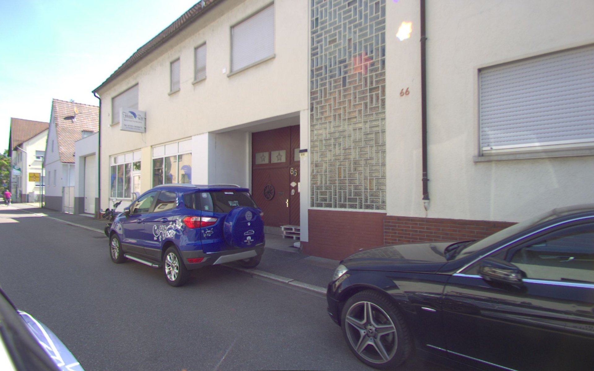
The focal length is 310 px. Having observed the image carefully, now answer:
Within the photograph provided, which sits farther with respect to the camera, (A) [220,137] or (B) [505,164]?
(A) [220,137]

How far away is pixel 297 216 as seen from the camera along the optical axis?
31.9ft

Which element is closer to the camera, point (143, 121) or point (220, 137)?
point (220, 137)

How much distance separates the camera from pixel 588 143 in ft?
13.3

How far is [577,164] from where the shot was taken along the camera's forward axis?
4.03 metres

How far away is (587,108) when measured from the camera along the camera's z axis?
4.04 meters

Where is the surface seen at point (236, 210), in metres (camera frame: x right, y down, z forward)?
(-0.89, 0.39, 4.87)

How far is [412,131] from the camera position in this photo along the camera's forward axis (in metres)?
5.44

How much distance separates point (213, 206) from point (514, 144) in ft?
15.3

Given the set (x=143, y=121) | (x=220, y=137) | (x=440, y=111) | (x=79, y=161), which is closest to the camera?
(x=440, y=111)

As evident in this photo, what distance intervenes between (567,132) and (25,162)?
184 feet

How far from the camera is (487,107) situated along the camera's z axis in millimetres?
4783

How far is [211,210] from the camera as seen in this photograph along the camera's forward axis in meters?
4.87

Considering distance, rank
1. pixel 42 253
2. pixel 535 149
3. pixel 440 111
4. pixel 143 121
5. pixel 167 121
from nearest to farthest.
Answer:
pixel 535 149 < pixel 440 111 < pixel 42 253 < pixel 167 121 < pixel 143 121

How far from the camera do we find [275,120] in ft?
28.7

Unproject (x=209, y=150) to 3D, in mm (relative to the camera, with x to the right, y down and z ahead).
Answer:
(-2687, -1082, 9968)

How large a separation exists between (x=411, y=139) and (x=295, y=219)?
5.11 meters

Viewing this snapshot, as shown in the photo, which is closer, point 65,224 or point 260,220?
point 260,220

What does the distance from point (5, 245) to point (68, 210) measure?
15546mm

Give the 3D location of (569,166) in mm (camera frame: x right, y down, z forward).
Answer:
(3665, -236, 4079)

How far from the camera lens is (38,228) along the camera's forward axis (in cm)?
1332

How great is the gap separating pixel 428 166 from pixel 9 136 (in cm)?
7187

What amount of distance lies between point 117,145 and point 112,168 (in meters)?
1.72
